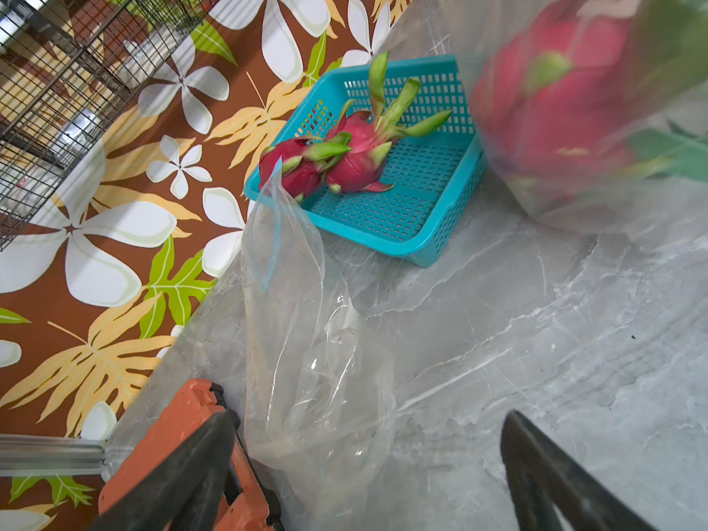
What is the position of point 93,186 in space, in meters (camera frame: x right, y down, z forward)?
(-0.391, -0.112, 0.460)

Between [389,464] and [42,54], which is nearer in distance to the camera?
[389,464]

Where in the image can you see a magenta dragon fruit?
(548, 97)

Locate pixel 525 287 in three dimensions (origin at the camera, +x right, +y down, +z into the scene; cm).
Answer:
(18.3, 2.2, 30.9)

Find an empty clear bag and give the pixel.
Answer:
[307, 359]

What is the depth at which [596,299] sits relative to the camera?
27.3 centimetres

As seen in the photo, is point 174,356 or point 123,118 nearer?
point 123,118

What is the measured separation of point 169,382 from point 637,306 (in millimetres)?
658

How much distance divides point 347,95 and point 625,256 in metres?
0.464

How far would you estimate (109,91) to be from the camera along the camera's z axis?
430 mm

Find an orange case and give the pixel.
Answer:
[170, 441]

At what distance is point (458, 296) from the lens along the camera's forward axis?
0.341 m

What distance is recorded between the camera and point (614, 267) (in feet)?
0.909

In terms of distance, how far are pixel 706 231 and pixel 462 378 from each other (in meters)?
0.248

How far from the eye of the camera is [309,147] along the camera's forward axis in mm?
400

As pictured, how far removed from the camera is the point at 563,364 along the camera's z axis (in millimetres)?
264

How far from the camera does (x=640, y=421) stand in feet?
0.737

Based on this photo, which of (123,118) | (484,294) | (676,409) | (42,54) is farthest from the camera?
(123,118)

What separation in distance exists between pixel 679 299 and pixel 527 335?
0.398ft

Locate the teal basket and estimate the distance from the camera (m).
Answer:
(400, 206), 0.441 m

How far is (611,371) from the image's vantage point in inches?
9.68
